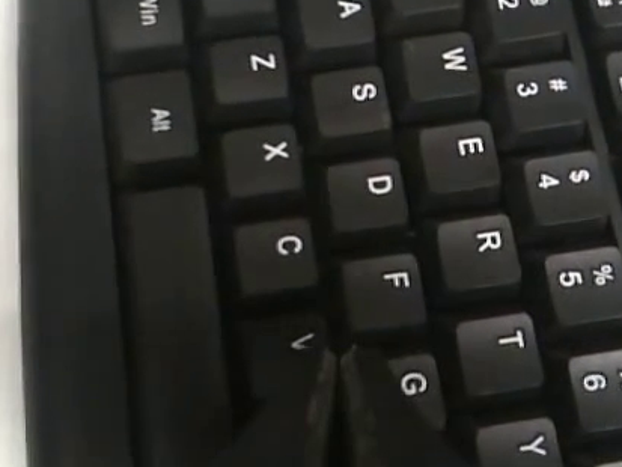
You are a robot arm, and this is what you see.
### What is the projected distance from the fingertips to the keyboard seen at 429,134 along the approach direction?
~1.7in

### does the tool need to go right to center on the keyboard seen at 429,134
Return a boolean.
True

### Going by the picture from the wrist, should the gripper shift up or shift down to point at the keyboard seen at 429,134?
Up

